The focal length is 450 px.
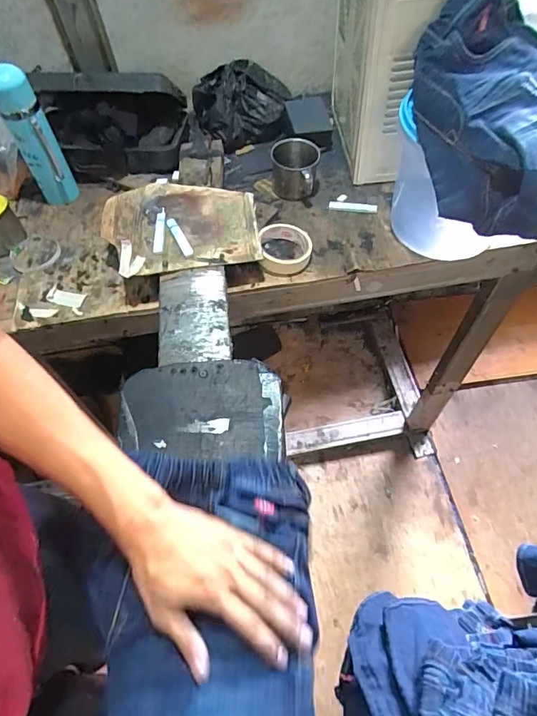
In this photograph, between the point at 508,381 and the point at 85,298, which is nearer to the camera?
the point at 85,298

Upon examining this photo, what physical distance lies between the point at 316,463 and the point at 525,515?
596 mm

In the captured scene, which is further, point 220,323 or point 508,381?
point 508,381

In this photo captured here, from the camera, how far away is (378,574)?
126.3 centimetres

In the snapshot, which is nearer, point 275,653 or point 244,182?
point 275,653

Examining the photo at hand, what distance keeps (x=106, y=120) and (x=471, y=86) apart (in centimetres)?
56.5

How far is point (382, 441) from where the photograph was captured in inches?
55.54

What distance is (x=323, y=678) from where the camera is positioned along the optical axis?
3.714 feet

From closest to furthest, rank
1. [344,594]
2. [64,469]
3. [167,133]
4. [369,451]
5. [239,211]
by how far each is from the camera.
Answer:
[64,469] < [239,211] < [167,133] < [344,594] < [369,451]

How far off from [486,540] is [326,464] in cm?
47.1

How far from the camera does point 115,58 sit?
88.3 cm

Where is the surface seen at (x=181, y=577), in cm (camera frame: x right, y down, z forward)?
(-7.9, 19.8, 42.3)

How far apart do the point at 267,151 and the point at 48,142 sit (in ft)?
1.256

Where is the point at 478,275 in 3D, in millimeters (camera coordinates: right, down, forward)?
(365, -144, 787)

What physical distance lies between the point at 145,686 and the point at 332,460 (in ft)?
3.316

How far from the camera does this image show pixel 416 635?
2.770 feet

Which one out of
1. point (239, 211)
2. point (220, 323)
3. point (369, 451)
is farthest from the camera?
point (369, 451)

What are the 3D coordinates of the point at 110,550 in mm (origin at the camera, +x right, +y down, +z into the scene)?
(-168, 203, 491)

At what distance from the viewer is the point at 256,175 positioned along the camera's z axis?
0.836 meters

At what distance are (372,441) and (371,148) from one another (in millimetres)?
898

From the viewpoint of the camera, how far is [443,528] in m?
1.313

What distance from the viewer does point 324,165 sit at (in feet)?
2.882

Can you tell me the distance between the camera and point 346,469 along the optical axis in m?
1.383
